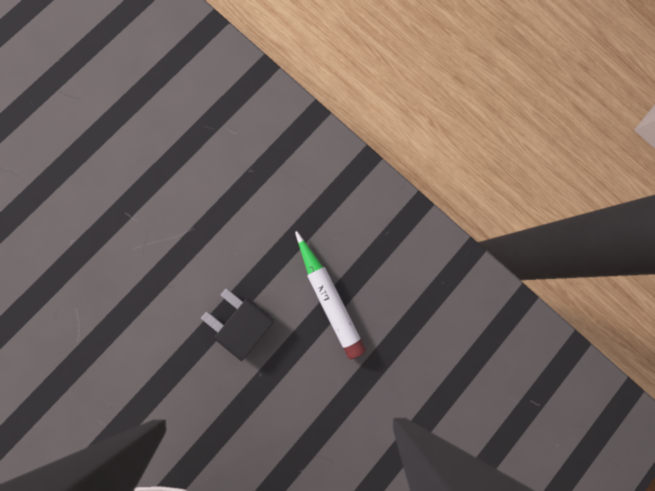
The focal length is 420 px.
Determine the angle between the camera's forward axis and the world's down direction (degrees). 7
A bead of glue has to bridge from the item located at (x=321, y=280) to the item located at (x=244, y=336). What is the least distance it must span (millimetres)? 36
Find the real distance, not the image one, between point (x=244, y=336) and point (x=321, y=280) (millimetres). 70
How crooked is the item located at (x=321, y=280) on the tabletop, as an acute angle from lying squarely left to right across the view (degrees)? 63
